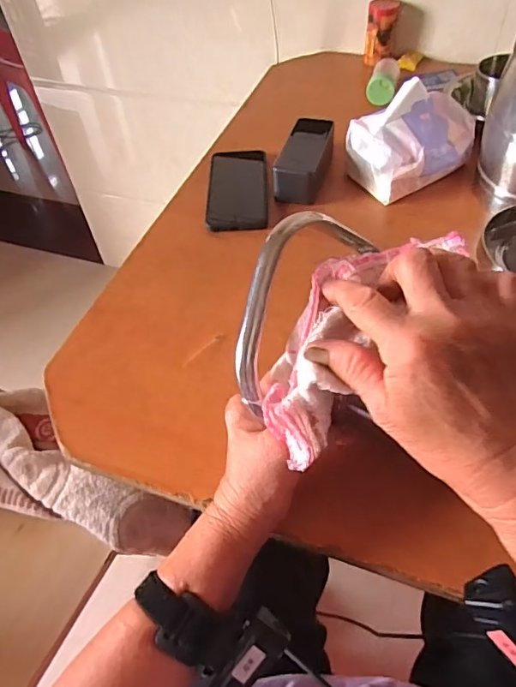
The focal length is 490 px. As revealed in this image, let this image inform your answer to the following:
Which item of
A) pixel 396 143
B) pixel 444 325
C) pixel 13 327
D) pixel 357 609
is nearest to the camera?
pixel 444 325

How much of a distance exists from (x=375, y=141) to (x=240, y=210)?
0.601 feet

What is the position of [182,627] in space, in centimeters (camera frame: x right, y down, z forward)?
(-4.9, 18.3, 31.9)

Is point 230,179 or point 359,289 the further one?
point 230,179

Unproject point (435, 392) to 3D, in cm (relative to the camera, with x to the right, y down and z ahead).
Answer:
(9.2, 2.6, 25.6)

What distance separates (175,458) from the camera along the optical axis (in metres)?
0.42

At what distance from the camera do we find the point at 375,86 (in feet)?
2.48

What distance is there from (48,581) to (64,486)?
0.11 metres

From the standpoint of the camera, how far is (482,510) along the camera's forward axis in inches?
10.18

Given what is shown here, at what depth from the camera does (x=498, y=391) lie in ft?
0.85

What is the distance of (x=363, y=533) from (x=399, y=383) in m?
0.17

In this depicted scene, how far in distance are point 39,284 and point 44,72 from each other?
4.000ft

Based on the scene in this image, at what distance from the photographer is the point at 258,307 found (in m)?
0.33

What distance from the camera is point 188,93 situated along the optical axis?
1.05m

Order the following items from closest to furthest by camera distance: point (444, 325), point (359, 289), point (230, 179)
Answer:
point (444, 325) → point (359, 289) → point (230, 179)

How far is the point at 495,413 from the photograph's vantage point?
0.836 feet

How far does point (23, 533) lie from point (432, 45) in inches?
39.17

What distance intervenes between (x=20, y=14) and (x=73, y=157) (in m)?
1.18

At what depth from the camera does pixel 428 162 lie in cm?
60.0

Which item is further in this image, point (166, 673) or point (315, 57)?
point (315, 57)

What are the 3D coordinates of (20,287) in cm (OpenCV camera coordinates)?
(-68.8, -16.2, 142.9)

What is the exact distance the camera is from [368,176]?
62.3 cm
